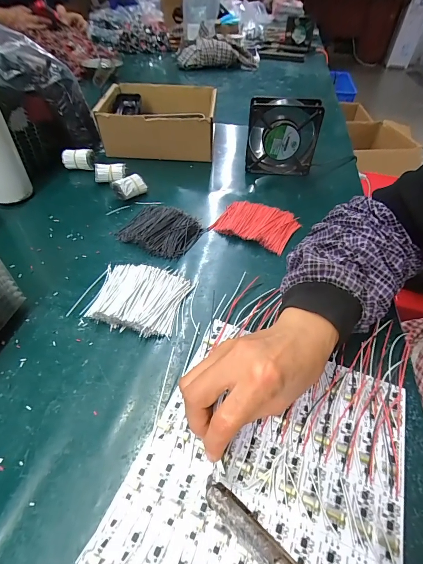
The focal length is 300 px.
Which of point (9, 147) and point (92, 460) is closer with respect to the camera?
point (92, 460)

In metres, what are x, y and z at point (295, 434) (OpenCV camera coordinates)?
(0.072, 0.130, 0.257)

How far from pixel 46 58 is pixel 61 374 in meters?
0.56

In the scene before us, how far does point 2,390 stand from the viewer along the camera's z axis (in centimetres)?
28.2

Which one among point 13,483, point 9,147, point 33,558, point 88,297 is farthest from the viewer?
point 9,147

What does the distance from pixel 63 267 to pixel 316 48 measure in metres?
1.52

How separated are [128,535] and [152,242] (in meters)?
0.31

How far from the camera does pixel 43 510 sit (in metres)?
0.22

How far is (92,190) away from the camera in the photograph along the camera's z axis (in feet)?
1.80

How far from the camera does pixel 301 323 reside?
26.0 centimetres

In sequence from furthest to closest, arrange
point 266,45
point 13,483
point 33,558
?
point 266,45, point 13,483, point 33,558

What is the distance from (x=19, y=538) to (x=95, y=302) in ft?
0.70

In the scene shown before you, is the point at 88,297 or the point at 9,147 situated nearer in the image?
the point at 88,297

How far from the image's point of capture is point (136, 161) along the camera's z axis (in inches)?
23.80

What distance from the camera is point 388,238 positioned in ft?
1.05

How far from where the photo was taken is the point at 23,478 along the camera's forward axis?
0.767 ft

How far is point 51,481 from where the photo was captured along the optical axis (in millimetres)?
233

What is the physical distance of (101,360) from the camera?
12.08 inches

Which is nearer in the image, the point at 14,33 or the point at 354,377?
the point at 354,377

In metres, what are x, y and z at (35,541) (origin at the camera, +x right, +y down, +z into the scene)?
(-0.122, 0.179, 0.209)

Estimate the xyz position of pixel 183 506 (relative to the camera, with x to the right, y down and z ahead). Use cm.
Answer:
(-2.1, 16.6, 22.2)

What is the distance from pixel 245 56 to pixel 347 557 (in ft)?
5.08

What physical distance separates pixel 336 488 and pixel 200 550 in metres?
0.11
